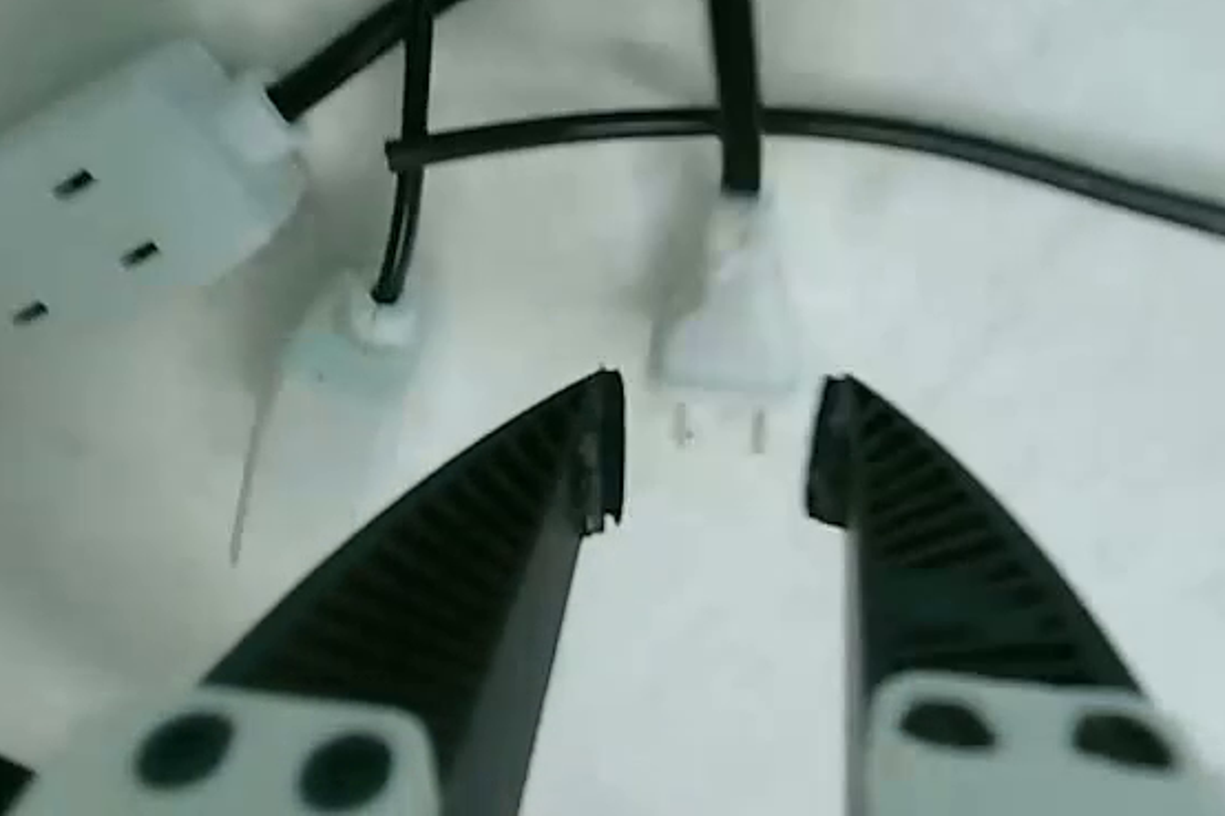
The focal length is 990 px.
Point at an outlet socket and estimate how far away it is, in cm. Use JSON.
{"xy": [116, 186], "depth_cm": 13.2}
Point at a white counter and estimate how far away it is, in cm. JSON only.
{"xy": [1111, 421], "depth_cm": 16.5}
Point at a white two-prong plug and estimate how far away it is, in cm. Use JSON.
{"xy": [724, 326], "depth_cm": 15.6}
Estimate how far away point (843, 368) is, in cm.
16.4
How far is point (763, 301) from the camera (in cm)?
15.4
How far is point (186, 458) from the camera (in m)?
0.188
